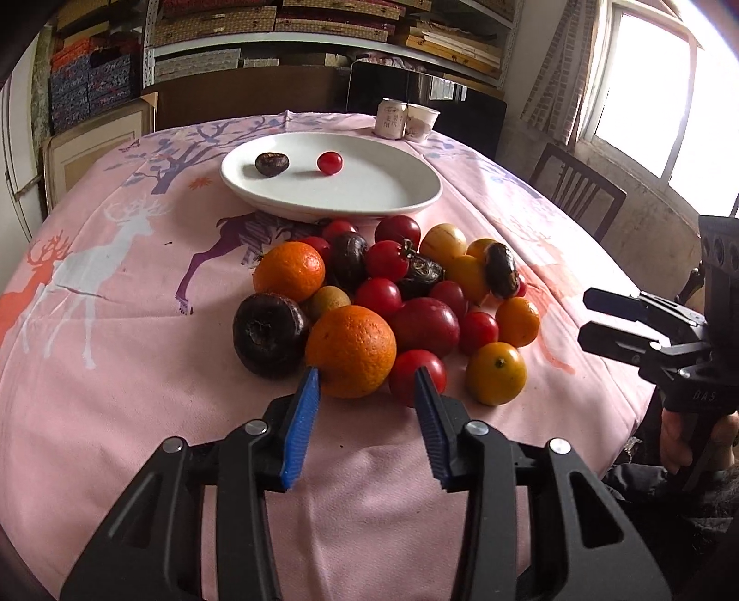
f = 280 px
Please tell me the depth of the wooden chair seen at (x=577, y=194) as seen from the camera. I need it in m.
0.737 metres
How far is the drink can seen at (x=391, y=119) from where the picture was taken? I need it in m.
0.513 metres
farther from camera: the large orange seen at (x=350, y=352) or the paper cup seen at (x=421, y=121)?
The paper cup
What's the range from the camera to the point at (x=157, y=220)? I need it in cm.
23.0 centimetres
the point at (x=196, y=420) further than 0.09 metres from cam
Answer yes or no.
Yes
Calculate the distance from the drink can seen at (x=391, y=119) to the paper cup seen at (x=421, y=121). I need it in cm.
6.8 centimetres
